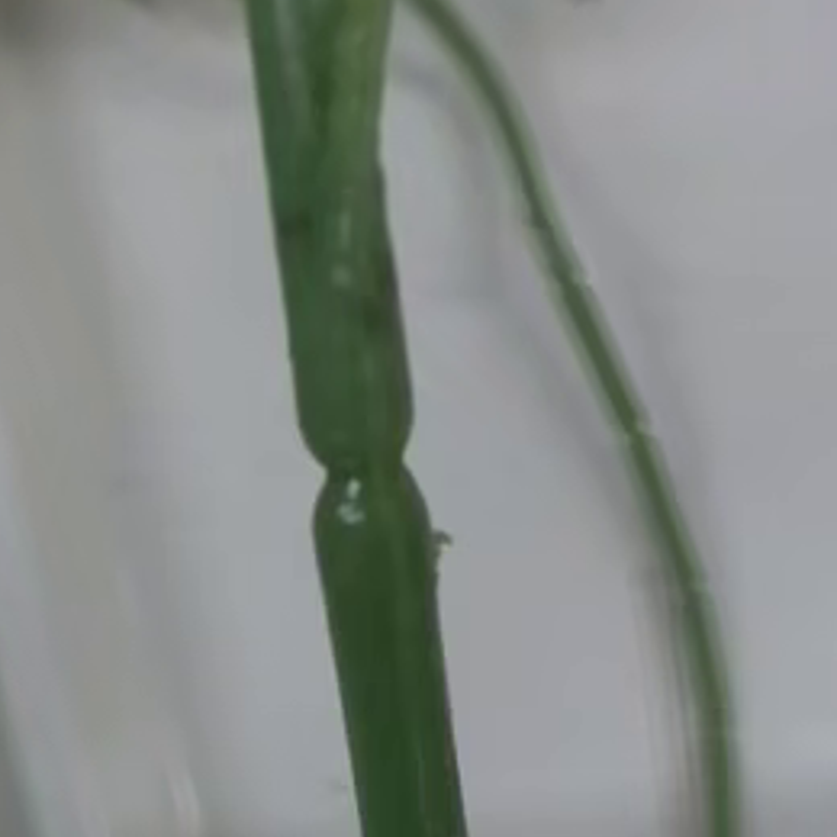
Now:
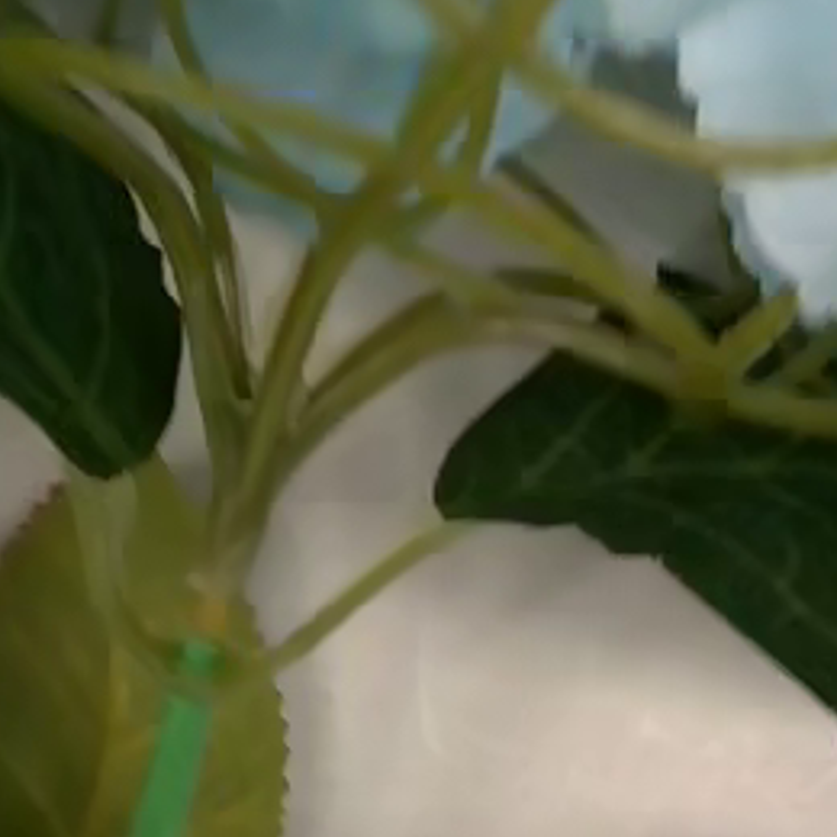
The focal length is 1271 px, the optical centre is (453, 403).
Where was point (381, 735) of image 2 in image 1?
out of view
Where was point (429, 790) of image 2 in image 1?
out of view
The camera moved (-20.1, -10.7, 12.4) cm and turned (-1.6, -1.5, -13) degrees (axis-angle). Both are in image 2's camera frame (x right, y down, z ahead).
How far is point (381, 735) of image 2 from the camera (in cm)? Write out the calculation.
In image 1: out of view, so can't triangulate
Depth by eye ≈ 13.5 cm
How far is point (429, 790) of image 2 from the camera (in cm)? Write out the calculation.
In image 1: out of view, so can't triangulate
Depth by eye ≈ 13.6 cm
